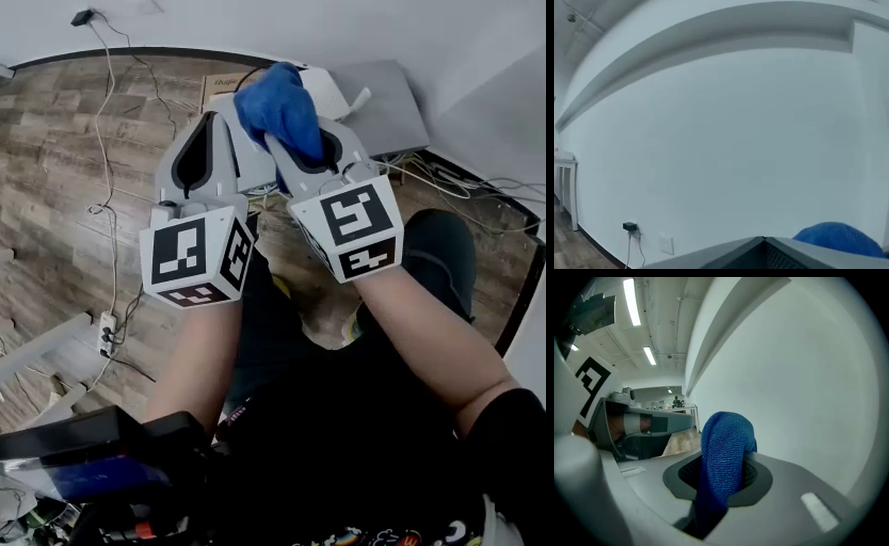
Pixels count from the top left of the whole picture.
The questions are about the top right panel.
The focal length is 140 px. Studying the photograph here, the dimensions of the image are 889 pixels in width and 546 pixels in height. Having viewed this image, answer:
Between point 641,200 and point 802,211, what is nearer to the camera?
point 802,211

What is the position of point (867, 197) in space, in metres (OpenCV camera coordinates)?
(0.496, 0.195, 0.265)

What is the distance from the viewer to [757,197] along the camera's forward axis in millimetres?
430

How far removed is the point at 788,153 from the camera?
43.5 centimetres

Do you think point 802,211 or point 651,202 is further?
point 651,202

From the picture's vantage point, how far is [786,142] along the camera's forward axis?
449mm

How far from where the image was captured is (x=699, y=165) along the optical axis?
1.845 feet

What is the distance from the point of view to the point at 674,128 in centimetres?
67.8

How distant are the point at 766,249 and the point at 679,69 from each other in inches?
35.86

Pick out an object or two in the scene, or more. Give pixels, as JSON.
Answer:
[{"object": "cloth", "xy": [833, 237]}]

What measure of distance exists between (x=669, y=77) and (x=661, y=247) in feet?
2.924

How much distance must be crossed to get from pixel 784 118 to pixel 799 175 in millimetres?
217

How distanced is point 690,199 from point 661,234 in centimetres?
25.0

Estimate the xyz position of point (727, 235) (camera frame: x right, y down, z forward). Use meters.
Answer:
(0.002, 0.369, 0.428)

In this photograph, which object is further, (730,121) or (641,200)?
(641,200)

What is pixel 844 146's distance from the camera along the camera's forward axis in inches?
14.13

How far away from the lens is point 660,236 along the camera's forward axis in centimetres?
54.8

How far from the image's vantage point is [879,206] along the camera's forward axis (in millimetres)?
204
